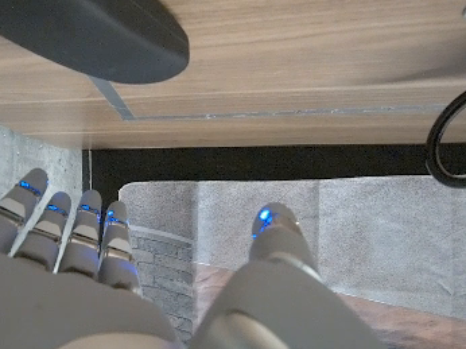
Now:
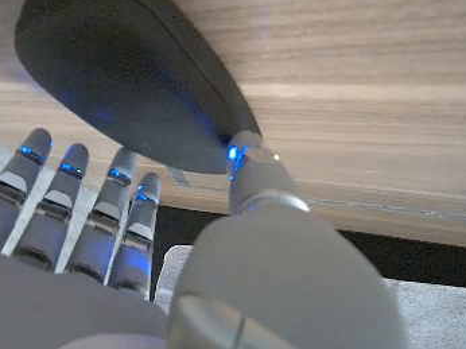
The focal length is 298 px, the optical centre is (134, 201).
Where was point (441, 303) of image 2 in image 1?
[351, 193]
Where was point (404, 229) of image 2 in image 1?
[321, 133]
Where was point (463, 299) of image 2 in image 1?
[367, 186]
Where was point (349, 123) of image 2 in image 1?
[247, 20]
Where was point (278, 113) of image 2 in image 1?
[188, 18]
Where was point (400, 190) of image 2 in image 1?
[306, 89]
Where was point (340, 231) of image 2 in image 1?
[272, 146]
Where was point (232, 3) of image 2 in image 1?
out of view
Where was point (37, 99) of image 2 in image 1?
out of view
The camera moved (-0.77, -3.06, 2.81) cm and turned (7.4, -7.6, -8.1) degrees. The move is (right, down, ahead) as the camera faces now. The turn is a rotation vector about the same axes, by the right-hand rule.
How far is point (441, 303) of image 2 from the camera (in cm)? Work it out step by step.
Match in image 1: (351, 193)
Lens distortion: small, but non-square pixels can throw off triangulation
Depth ≈ 46.7 cm
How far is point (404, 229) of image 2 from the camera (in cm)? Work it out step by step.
Match in image 1: (321, 133)
Lens distortion: small, but non-square pixels can throw off triangulation
Depth ≈ 44.1 cm
